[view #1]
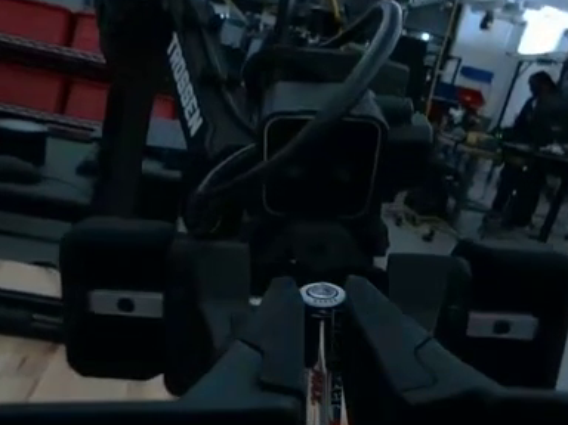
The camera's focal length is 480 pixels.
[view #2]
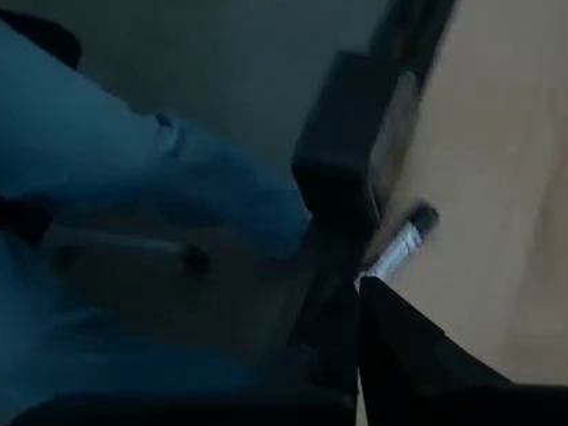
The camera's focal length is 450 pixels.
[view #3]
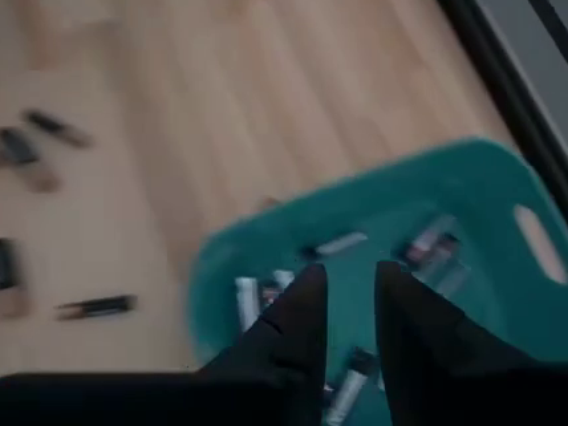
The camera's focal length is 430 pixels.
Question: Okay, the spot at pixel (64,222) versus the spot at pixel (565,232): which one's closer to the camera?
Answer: The spot at pixel (565,232) is closer.

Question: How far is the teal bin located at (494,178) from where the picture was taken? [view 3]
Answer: It's roughly 255 mm from the lens.

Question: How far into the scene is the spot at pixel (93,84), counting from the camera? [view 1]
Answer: Looks like 2295 mm.

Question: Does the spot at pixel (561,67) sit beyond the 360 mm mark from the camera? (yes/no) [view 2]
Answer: no

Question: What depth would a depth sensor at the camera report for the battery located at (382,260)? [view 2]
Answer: 168 mm, roughly.

